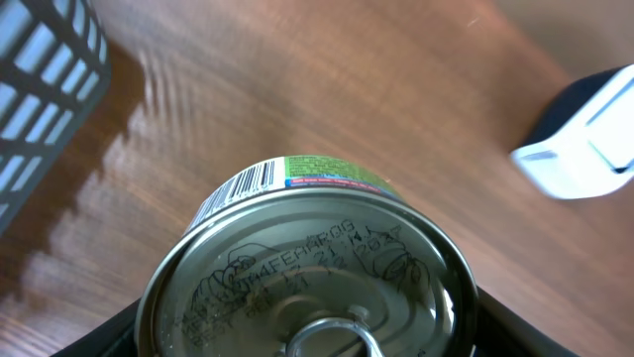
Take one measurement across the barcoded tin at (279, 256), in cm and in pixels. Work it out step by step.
Physical size ≈ 6.6 cm
Edges: (166, 256), (462, 256)
Size in pixels = 462 − 166 = 296 px
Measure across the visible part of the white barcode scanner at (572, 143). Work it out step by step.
Physical size ≈ 12.4 cm
Edges: (572, 83), (572, 198)
Size in pixels = 198 − 83 = 115 px
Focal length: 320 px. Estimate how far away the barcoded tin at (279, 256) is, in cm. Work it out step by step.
Depth = focal length × physical size ÷ size in pixels = 320 × 6.6 ÷ 296 = 7.1 cm
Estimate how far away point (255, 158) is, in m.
0.30
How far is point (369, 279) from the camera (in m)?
0.07
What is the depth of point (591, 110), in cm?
30.1
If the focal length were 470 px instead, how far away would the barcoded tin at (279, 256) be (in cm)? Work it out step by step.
Depth = focal length × physical size ÷ size in pixels = 470 × 6.6 ÷ 296 = 10.5 cm
